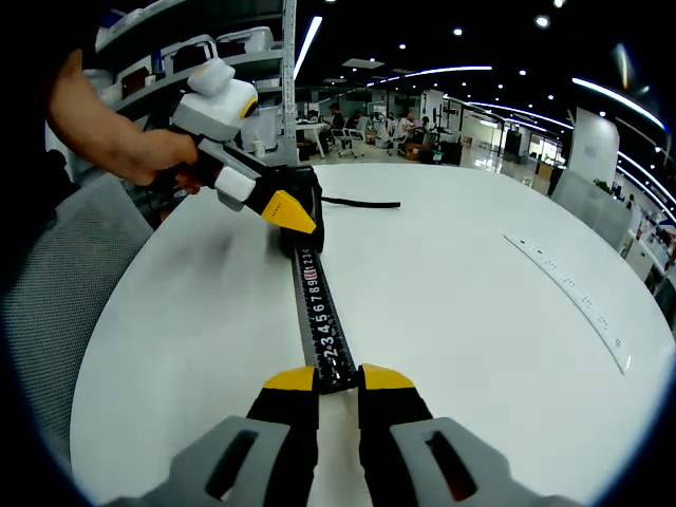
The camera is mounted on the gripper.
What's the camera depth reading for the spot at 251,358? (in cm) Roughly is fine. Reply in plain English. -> 14 cm, roughly.
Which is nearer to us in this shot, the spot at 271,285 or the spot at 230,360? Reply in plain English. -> The spot at 230,360.
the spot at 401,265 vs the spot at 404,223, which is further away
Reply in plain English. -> The farther one is the spot at 404,223.
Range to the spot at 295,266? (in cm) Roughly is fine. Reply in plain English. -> The spot at 295,266 sits about 21 cm away.
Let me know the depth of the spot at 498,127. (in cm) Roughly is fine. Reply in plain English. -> That's 412 cm.
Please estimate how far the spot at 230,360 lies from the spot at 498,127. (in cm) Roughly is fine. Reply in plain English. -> The distance is about 691 cm.
